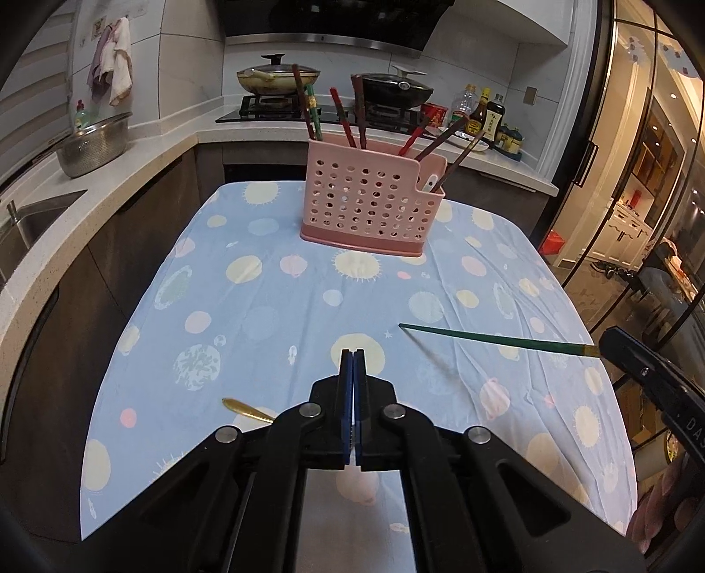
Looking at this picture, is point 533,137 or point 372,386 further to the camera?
point 533,137

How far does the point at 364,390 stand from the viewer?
0.090 m

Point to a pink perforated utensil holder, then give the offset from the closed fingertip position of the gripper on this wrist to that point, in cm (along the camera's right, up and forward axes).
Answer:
(370, 198), offset (2.2, 14.5, 20.0)

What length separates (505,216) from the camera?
36.34 inches

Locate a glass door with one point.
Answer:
(638,176)

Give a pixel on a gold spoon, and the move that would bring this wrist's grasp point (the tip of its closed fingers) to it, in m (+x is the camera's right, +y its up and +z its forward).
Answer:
(247,410), offset (-0.089, -0.070, 0.070)

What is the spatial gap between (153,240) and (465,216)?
2.354ft

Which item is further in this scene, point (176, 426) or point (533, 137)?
point (533, 137)

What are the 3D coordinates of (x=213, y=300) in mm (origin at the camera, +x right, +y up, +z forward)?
(-155, -16, 275)

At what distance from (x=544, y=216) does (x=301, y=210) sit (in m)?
1.049

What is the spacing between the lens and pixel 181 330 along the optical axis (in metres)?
0.240

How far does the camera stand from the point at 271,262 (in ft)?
1.095

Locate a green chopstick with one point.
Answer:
[493, 339]

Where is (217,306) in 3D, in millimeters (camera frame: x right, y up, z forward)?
(-148, -23, 271)

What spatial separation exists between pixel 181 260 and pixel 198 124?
2.246 feet

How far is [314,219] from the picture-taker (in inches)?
14.39

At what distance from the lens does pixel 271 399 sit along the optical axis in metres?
0.212

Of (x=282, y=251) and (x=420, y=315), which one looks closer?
(x=420, y=315)

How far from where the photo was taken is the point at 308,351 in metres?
0.254

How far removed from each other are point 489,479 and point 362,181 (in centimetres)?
32.5

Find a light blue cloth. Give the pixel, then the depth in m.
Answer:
(264, 308), 0.281 m

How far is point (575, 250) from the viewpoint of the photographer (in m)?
1.856
